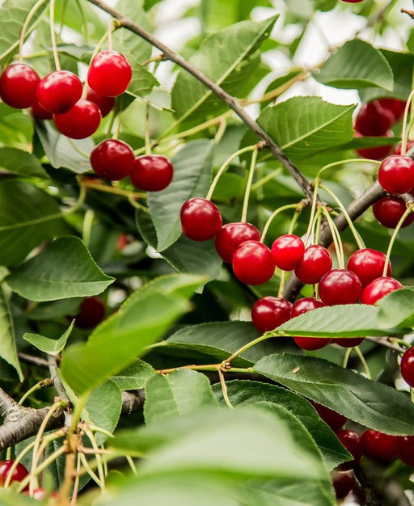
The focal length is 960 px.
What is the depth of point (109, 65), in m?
0.415
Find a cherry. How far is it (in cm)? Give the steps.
Location: (305, 309)
Endpoints: (304, 298), (312, 350)
Size in pixels = √((312 − 304)² + (350 − 298)²) = 53 px
Physical size ≈ 2.2 cm
Distance = focal length × physical size / size in pixels = 960 × 2.2 / 53 = 39.8 cm
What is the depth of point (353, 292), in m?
0.391
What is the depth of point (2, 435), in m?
0.354
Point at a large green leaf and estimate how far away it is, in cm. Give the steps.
Location: (60, 273)
Endpoints: (7, 280), (113, 278)
Size in pixels = √((113 − 7)² + (280 − 278)²) = 106 px
Physical size ≈ 5.1 cm
Distance = focal length × physical size / size in pixels = 960 × 5.1 / 106 = 46.2 cm
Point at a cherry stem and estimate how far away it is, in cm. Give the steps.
Location: (225, 167)
Endpoints: (205, 198), (248, 145)
Size in pixels = √((248 − 205)² + (198 − 145)²) = 68 px
Physical size ≈ 3.2 cm
Distance = focal length × physical size / size in pixels = 960 × 3.2 / 68 = 45.2 cm
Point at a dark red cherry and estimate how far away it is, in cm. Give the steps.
Location: (79, 120)
Endpoints: (57, 128), (99, 111)
Size in pixels = √((99 − 57)² + (128 − 111)²) = 45 px
Physical size ≈ 2.0 cm
Distance = focal length × physical size / size in pixels = 960 × 2.0 / 45 = 42.7 cm
